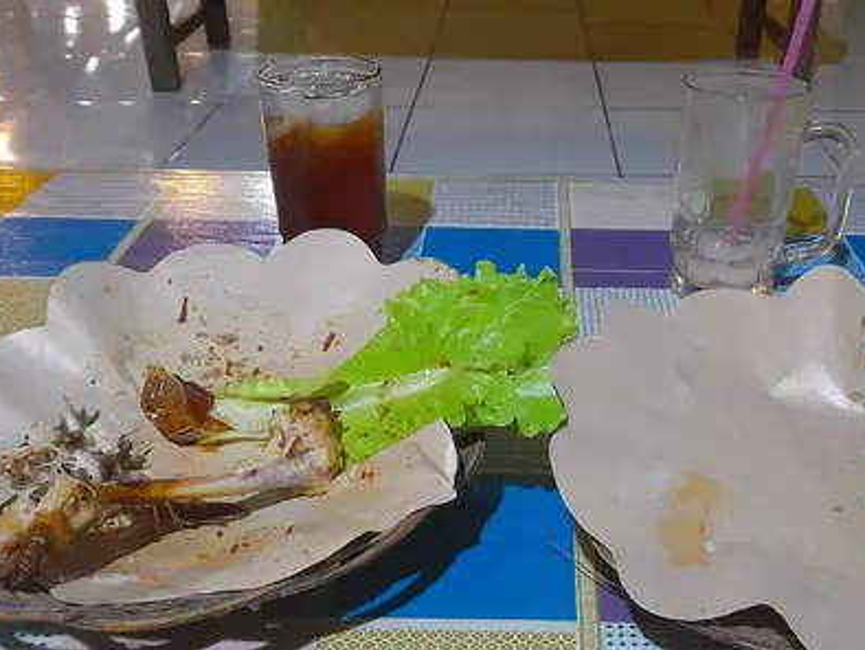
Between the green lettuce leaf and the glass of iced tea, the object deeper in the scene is the glass of iced tea.
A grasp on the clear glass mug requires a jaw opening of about 10.1 cm.
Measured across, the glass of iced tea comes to 6.7 cm.
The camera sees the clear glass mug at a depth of 81.6 cm.
